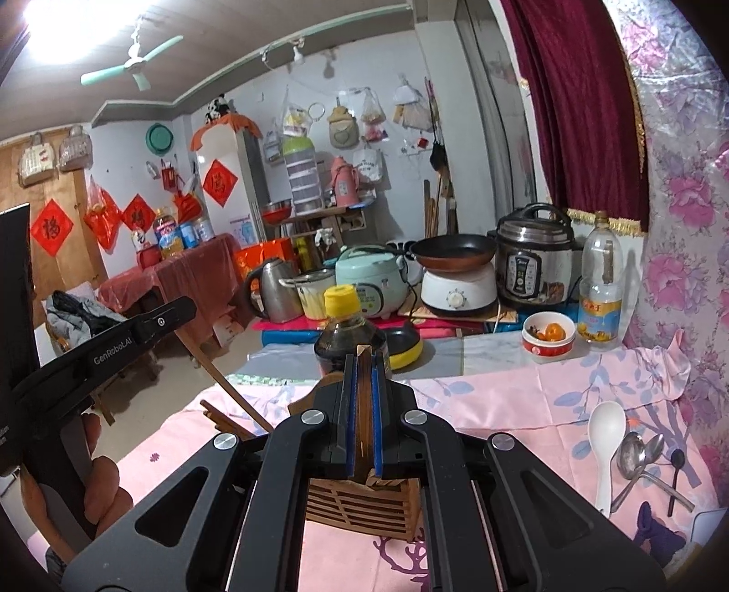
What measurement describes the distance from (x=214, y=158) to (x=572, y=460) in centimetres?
274.4

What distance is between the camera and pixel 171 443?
395 mm

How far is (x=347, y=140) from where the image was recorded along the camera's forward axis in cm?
203.0

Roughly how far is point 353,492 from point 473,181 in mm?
2072

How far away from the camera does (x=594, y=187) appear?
513mm

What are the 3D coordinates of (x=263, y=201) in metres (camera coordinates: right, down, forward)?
(-0.906, -0.804, 2.318)

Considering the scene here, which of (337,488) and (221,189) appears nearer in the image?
(337,488)

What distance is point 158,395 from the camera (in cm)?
136.0

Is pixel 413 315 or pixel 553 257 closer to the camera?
pixel 553 257

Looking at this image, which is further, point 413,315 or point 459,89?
point 459,89

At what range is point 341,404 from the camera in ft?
0.294

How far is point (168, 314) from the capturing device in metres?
0.149

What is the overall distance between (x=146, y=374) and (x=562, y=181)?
266.8 centimetres

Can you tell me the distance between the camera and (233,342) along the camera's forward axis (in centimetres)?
192.3

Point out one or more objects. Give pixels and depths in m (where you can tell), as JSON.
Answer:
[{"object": "yellow pan", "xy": [403, 348], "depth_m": 0.601}, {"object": "small bowl", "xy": [547, 339], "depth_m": 0.484}, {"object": "pink tablecloth", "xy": [501, 410], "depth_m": 0.378}, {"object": "dark sauce bottle", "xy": [351, 339]}, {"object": "pressure cooker", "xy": [533, 259], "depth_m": 0.629}, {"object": "slatted wooden utensil holder", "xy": [360, 505], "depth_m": 0.216}]

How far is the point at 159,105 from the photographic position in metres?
1.667

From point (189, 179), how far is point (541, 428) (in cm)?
325.3

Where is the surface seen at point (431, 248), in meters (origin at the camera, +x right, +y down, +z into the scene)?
(0.199, -0.126, 0.818)
